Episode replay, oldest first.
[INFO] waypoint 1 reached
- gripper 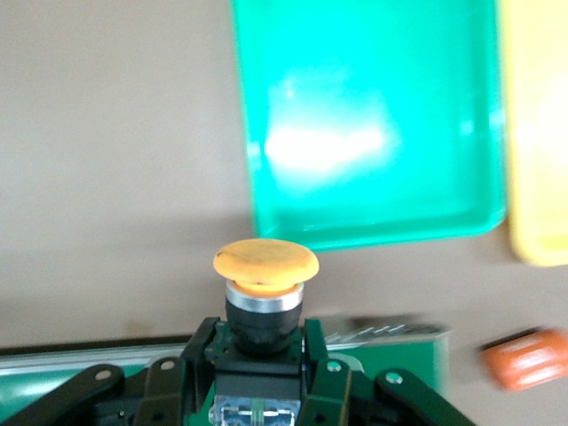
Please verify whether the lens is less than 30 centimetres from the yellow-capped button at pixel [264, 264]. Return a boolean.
true

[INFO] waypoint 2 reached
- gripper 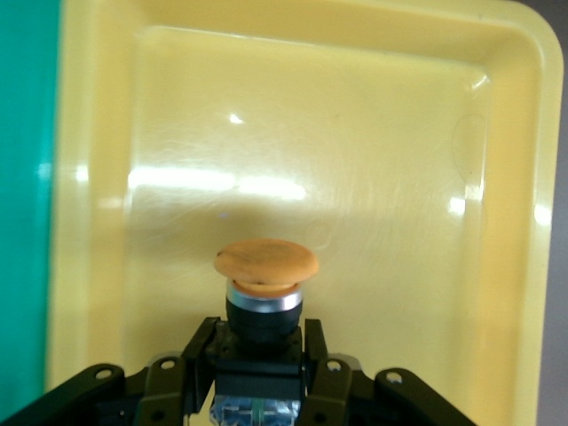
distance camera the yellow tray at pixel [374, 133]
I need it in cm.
21.1

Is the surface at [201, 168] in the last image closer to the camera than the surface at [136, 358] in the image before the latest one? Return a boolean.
true

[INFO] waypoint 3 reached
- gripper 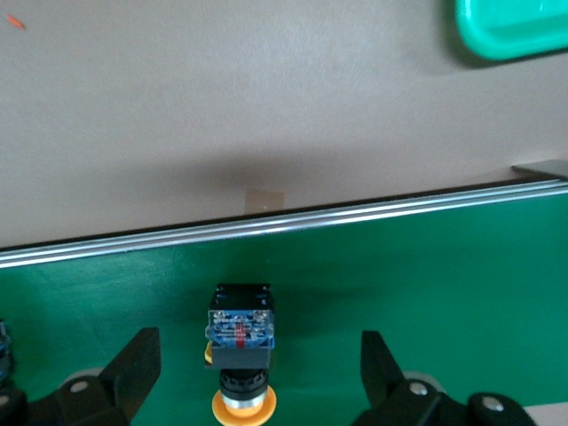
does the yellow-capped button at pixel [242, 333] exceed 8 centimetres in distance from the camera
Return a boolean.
true

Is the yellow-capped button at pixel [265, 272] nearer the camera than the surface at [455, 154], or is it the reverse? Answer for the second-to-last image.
yellow-capped button at pixel [265, 272]

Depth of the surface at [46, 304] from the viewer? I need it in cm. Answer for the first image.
36.2

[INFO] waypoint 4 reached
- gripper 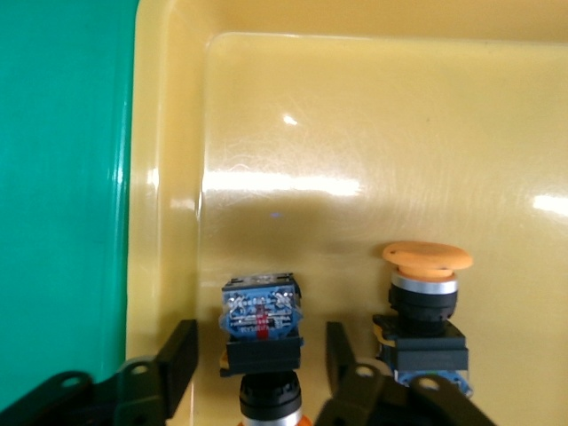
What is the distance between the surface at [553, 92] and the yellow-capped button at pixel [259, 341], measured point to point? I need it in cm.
19.5

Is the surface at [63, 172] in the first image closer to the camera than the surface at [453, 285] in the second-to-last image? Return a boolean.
false

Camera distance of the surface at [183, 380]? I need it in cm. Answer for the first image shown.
10.9

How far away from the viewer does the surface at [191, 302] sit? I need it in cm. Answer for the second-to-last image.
21.0

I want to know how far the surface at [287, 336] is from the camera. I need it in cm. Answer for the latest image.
15.0

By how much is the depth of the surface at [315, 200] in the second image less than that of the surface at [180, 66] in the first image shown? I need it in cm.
13.8

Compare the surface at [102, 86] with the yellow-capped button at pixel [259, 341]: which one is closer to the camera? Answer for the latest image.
yellow-capped button at pixel [259, 341]

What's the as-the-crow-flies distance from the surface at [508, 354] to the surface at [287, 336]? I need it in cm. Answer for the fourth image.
12.5

